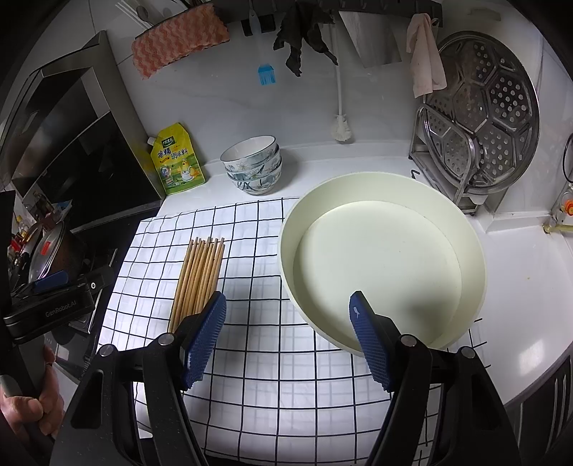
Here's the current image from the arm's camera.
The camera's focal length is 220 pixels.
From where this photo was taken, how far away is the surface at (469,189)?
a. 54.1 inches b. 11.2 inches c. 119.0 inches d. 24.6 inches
b.
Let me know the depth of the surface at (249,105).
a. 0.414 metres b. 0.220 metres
a.
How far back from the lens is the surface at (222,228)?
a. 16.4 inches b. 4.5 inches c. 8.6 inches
a.
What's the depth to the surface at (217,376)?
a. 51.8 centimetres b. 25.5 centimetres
b.
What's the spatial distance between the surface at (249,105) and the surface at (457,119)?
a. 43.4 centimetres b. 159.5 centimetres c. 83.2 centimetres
a.
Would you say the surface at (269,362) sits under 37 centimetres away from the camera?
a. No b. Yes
b.
